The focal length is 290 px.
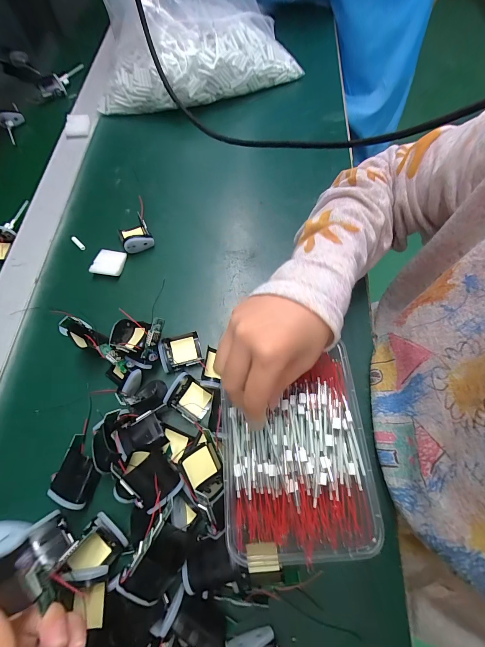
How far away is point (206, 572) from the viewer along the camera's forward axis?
226 mm

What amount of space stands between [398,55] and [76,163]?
78.0cm

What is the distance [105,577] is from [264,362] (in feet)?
0.659

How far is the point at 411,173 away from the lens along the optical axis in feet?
0.856

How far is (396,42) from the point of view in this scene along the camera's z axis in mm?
662

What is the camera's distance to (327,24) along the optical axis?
616 millimetres

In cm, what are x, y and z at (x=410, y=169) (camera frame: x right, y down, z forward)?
(15.3, -14.0, 26.0)

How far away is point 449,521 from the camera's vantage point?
0.201 metres

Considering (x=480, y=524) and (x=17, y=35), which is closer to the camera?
(x=480, y=524)

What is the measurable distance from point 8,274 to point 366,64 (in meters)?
0.864

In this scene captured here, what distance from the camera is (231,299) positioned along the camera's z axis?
13.24 inches

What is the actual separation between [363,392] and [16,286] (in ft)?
1.358

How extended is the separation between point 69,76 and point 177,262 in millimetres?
421

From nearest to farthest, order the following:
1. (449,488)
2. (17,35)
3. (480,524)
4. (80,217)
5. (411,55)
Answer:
(480,524) → (449,488) → (80,217) → (411,55) → (17,35)

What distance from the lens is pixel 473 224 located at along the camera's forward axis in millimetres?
228

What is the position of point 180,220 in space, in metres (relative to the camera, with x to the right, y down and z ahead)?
(-0.083, -0.137, 0.384)

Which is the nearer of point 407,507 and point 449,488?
point 449,488

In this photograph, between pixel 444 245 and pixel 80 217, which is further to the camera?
pixel 80 217

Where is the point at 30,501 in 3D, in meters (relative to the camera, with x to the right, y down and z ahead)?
(-0.188, 0.157, 0.254)

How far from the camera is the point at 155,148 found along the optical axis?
0.430 meters

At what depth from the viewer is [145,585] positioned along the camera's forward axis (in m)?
0.216

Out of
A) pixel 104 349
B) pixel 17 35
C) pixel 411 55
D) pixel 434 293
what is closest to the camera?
pixel 434 293

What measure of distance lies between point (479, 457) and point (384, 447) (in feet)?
0.285
